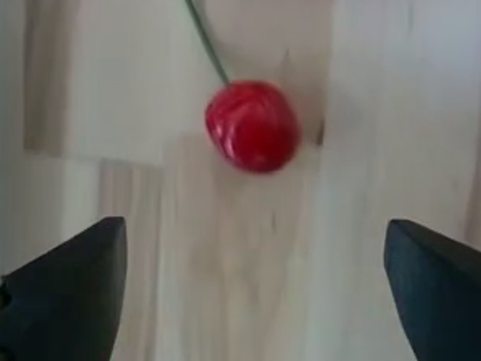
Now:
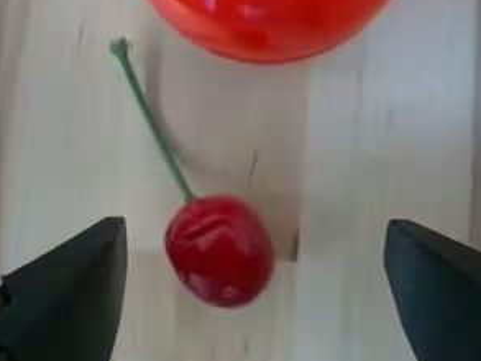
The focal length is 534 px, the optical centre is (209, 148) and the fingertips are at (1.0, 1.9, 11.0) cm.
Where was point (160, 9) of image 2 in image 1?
out of view
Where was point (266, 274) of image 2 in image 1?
[293, 147]
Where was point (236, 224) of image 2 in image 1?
[267, 103]
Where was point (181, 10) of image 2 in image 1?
out of view
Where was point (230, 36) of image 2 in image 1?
out of view
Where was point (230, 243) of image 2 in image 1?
[261, 118]
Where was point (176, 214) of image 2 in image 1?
[215, 95]
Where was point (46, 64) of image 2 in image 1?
out of view
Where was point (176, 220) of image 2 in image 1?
[215, 100]
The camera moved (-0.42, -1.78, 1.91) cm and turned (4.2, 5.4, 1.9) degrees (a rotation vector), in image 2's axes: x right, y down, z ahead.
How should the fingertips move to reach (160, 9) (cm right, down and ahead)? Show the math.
Match in image 1: out of view, so can't triangulate
Estimated depth ≈ 9.5 cm
Right of the camera = (x - centre x) × depth / focal length = (160 - 209) × 9.5 / 534 = -0.9 cm
Down from the camera = (y - centre y) × depth / focal length = (9 - 148) × 9.5 / 534 = -2.5 cm
From the fingertips = (right, down, depth) - fingertips = (-0.9, -2.5, 9.5) - (1.0, 1.9, 11.0) = (-1.9, -4.4, -1.5) cm
Between the fingers? no
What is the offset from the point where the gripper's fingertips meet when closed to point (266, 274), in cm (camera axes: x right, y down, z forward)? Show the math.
Match in image 1: (293, 147)
Lens distortion: small
With the camera's turn undone = (293, 147) rotated by (-4.2, -5.4, -1.9) degrees = (243, 184)
Parallax in y = 184 - 274 = -90 px
Pixels from centre = 184 - 148 = 36 px
Depth = (focal length × move down - pixels from centre × move ahead) / parallax = (534 × (-1.78) - 36 × 1.91) / (-90) = (-950.52 - 68.76) / (-90) = -1019.28 / (-90) = 11.3 cm
Right of the camera = (x - centre x) × depth / focal length = (266 - 209) × 11.3 / 534 = 1.2 cm
Down from the camera = (y - centre y) × depth / focal length = (274 - 148) × 11.3 / 534 = 2.7 cm
From the fingertips = (right, down, depth) - fingertips = (1.2, 2.7, 11.3) - (1.0, 1.9, 11.0) = (0.2, 0.8, 0.3) cm
Between the fingers? yes
